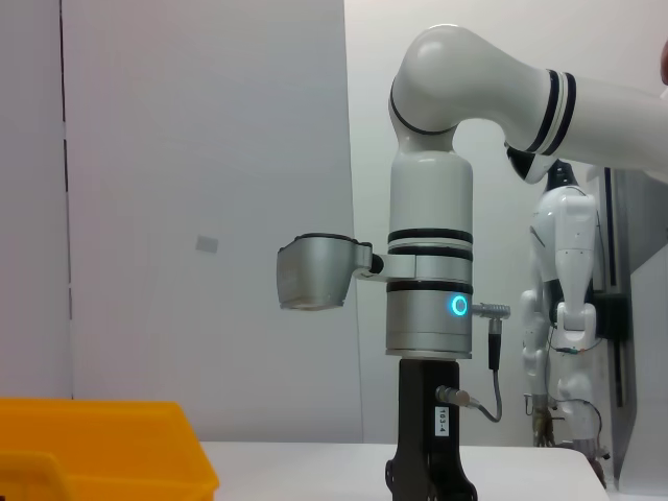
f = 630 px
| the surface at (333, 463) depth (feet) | 2.4 |
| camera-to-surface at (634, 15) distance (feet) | 8.0 |
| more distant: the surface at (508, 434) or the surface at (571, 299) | surface at (508, 434) |
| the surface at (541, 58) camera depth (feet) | 8.4 |
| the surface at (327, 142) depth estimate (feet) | 2.8 |
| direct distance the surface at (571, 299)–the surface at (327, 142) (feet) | 3.8 |
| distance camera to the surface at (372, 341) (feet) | 8.9 |
